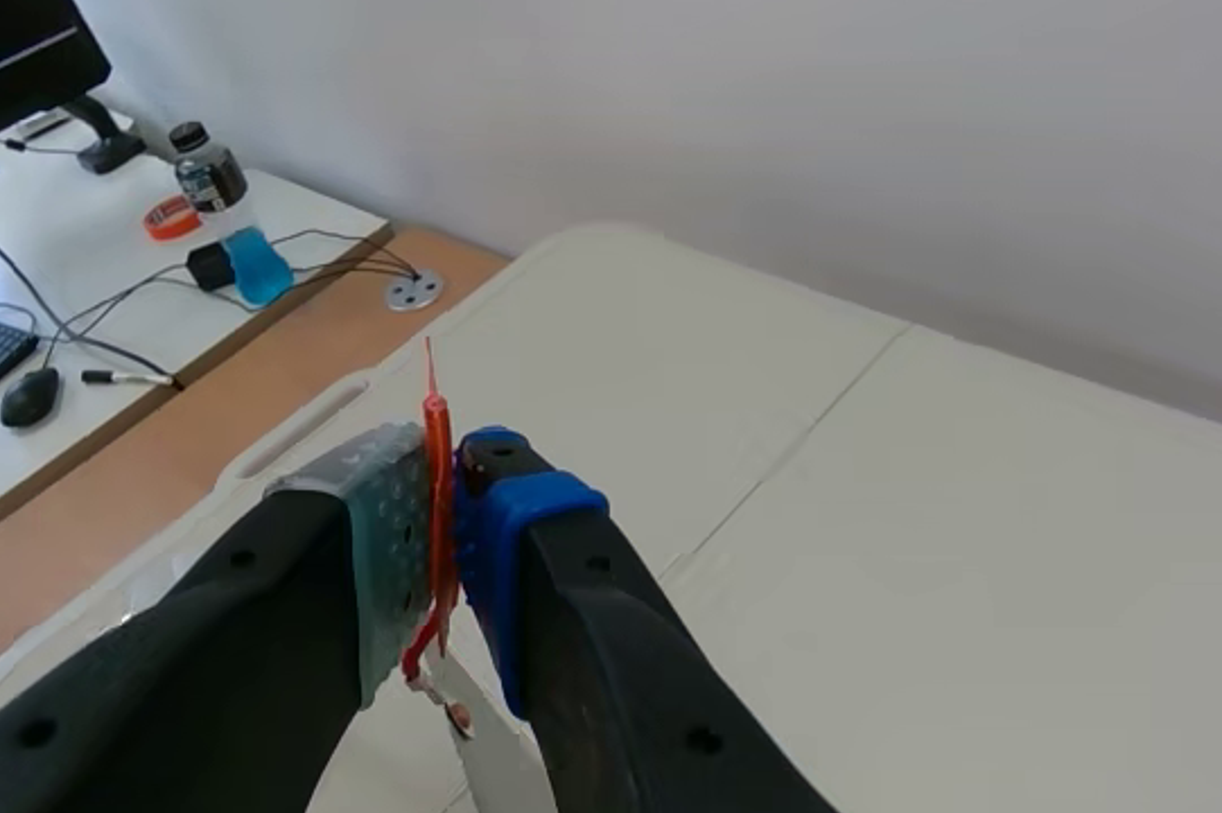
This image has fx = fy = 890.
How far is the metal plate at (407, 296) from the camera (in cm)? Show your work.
Physical size ≈ 7.3 cm
Edges: (386, 302), (444, 281)
Size in pixels = sqrt((444 - 386)^2 + (302 - 281)^2) = 62 px
Distance = focal length * physical size / size in pixels = 890 * 7.3 / 62 = 104.8 cm
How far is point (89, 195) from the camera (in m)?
1.465
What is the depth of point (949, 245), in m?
0.632
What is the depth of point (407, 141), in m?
1.056
